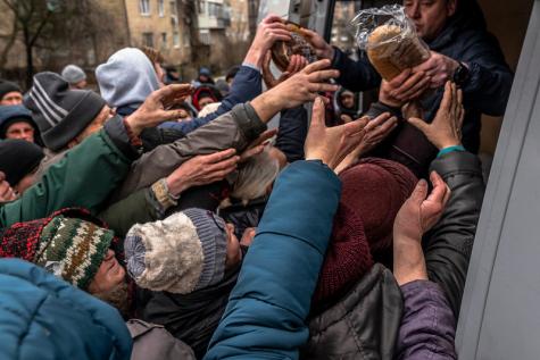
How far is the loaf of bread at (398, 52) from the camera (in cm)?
153.0
